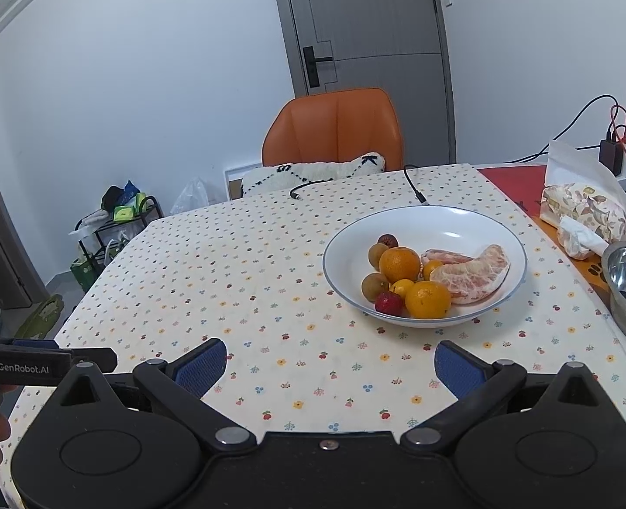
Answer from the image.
Input: Tell me if the spot at pixel x=433, y=210 is beyond 0.17 m from the camera. Return a boolean.
Output: True
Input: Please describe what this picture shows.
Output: A black gripper with blue pads faces a table with a patterned cloth, on which a white dish of assorted fruit rests, with an orange-brown chair and a grey door behind it.
Input: what is distance of the spot at pixel x=415, y=380 to the camera
Measure in meters.
Output: ~0.232 m.
Input: Which is at a greater distance from the camera, the spot at pixel x=262, y=298 or the small red fruit located at x=388, y=303?
Output: The spot at pixel x=262, y=298.
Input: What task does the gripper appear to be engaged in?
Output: Approaching a plate of fruit
Input: need distance the spot at pixel x=433, y=210 to the small red fruit located at x=388, y=303
Measure in meters.
Output: ~0.173 m.
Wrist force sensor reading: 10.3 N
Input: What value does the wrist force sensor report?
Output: The wrist force sensor reports 10.3 N.
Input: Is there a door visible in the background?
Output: Yes, there is.
